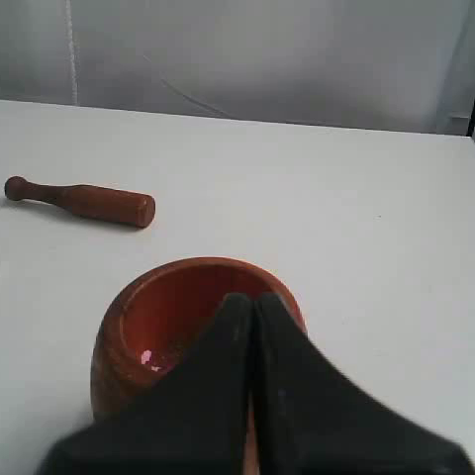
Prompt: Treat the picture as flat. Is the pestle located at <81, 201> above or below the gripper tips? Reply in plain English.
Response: In the picture, the pestle located at <81, 201> is above the gripper tips.

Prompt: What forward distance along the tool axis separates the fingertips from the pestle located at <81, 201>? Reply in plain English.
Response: The along-axis distance from the fingertips to the pestle located at <81, 201> works out to 0.336 metres.

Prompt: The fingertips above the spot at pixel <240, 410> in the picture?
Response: Yes.

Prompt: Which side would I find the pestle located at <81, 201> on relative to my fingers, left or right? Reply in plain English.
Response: Horizontally, the pestle located at <81, 201> is offset from the gripper to the left.

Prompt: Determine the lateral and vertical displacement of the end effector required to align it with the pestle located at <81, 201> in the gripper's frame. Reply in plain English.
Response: In the gripper's own frame, pointing the fingers straight at the pestle located at <81, 201> calls for a shift of 0.151 metres to the left and 0.072 metres down.

